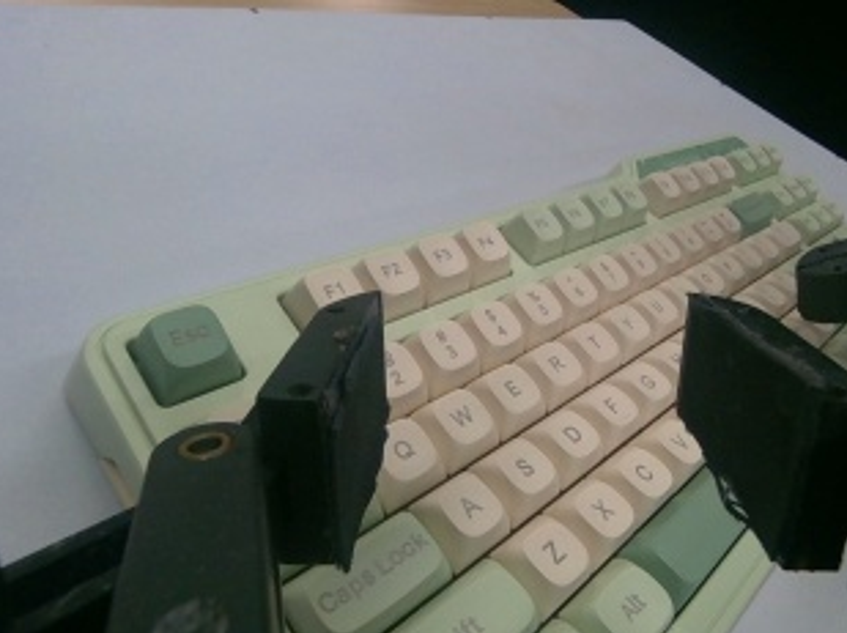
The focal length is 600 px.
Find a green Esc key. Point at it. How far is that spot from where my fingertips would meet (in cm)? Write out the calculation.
Where the fingertips would meet: at (527, 339), depth ≈ 11.2 cm
Green Esc key: at (182, 349), depth ≈ 12.8 cm
Ahead = object depth - fingertip depth = 12.8 - 11.2 = 1.6 cm
Right of the fingertips ≈ -7.3 cm
Down from the fingertips ≈ 0.2 cm
Straight-line distance = sqrt(ahead^2 + right^2 + down^2) = sqrt(1.6^2 + (-7.3)^2 + 0.2^2) = 7.5 cm
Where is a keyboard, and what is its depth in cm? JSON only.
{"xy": [552, 543], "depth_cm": 13.2}
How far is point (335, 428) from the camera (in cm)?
7.0
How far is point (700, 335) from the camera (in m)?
0.097
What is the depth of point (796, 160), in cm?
46.5
